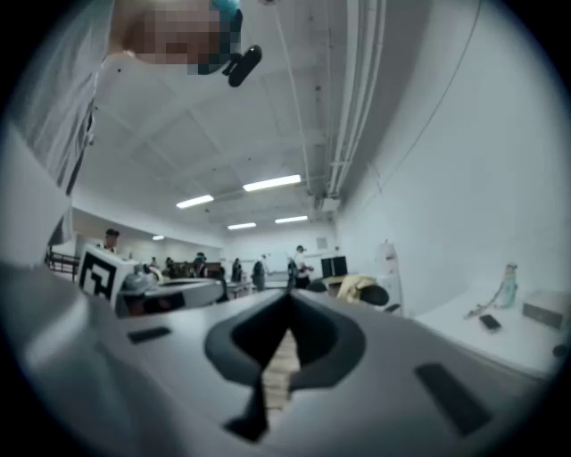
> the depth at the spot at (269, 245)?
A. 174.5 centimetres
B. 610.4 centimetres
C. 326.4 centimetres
B. 610.4 centimetres
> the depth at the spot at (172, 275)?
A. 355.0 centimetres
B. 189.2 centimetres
A. 355.0 centimetres
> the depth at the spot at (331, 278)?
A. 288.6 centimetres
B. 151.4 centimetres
A. 288.6 centimetres
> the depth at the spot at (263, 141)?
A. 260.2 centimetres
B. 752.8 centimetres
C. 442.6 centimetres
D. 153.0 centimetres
A. 260.2 centimetres
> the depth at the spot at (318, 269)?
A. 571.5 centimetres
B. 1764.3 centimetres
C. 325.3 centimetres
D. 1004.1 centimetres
A. 571.5 centimetres
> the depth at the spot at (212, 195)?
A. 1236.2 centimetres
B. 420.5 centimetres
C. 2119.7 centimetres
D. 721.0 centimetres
B. 420.5 centimetres
